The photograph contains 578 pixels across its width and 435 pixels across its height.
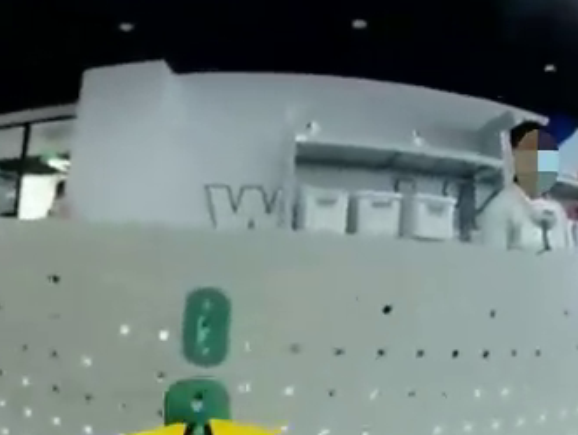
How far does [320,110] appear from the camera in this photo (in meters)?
2.796

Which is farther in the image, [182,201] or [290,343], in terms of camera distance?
[182,201]

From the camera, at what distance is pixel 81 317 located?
197mm

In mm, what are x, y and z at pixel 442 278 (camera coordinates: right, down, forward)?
(95, 34, 210)

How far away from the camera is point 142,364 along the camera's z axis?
19.6 centimetres

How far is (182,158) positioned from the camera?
2729mm

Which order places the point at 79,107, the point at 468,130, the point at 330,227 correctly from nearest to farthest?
the point at 330,227
the point at 79,107
the point at 468,130

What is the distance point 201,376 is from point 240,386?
0.024m

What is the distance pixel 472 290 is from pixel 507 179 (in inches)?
96.30

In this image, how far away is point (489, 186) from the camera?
2819 mm

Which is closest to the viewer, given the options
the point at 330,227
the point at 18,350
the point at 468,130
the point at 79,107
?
the point at 18,350

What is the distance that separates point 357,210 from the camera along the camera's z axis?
2163 mm

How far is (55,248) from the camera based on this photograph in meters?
0.200

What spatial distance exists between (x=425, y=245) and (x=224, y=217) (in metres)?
2.533

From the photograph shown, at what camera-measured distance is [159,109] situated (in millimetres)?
2619

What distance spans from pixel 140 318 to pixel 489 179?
303.0 cm

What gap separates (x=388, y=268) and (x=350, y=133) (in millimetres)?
2676

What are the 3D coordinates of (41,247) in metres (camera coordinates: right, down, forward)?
(-0.159, 0.017, 0.200)

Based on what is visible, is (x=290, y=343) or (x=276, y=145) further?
(x=276, y=145)

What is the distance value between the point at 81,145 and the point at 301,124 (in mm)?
1659

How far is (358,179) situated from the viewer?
2.715 meters

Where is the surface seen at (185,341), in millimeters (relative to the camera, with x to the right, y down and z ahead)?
(-58, 72, 199)

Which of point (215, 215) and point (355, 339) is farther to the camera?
point (215, 215)
